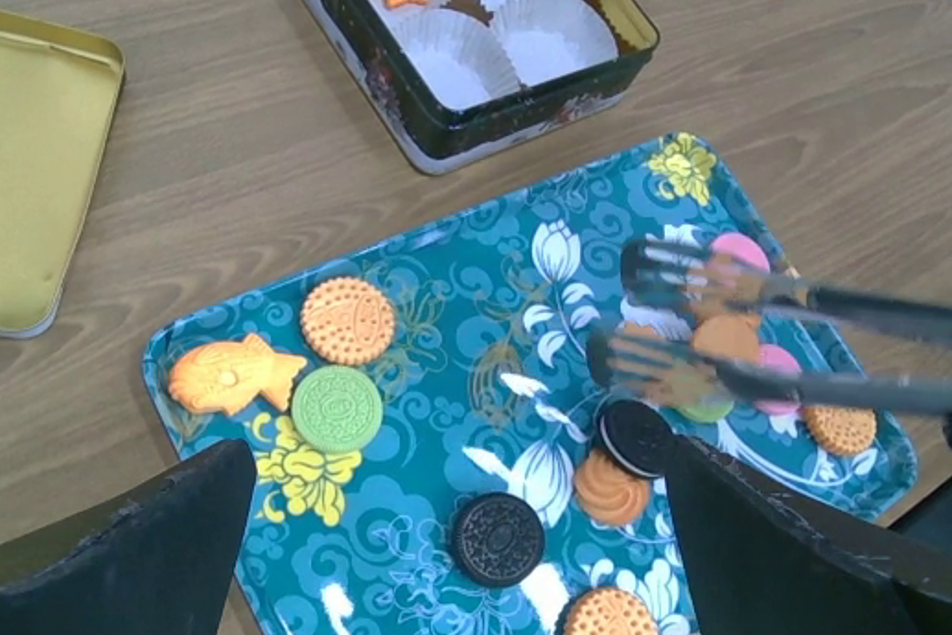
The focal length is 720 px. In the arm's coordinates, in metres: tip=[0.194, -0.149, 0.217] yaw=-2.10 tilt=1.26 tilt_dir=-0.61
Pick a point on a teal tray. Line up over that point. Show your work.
Teal tray: pixel (477, 291)
Where the gripper would land: (349, 562)
Error right in the picture ≈ 0.062 m
Error up in the picture ≈ 0.147 m
Picture right, in the arm's axes = (cos(yaw), sin(yaw)) = (cos(-2.10), sin(-2.10)) = (-0.505, -0.863)
Picture up, in the arm's axes = (-sin(yaw), cos(yaw)) = (0.863, -0.505)
Move = error right × picture right + error up × picture up = 0.062 × (-0.505, -0.863) + 0.147 × (0.863, -0.505) = (0.096, -0.128) m
Target = tip + move = (0.194, -0.149) + (0.096, -0.128) = (0.290, -0.277) m
Distance to move = √(0.096² + (-0.128)²) = 0.160 m
Lined up before the move (within 0.02 m)? 0.160 ≥ 0.02, so no
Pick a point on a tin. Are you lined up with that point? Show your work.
Tin: pixel (422, 126)
Where the gripper would land: (349, 562)
Error right in the picture ≈ 0.022 m
Error up in the picture ≈ 0.225 m
Picture right, in the arm's axes = (cos(yaw), sin(yaw)) = (cos(-2.10), sin(-2.10)) = (-0.505, -0.863)
Picture up, in the arm's axes = (-sin(yaw), cos(yaw)) = (0.863, -0.505)
Move = error right × picture right + error up × picture up = 0.022 × (-0.505, -0.863) + 0.225 × (0.863, -0.505) = (0.183, -0.133) m
Target = tip + move = (0.194, -0.149) + (0.183, -0.133) = (0.377, -0.282) m
Distance to move = √(0.183² + (-0.133)²) = 0.226 m
Lined up (within 0.02 m)? 0.226 ≥ 0.02, so no
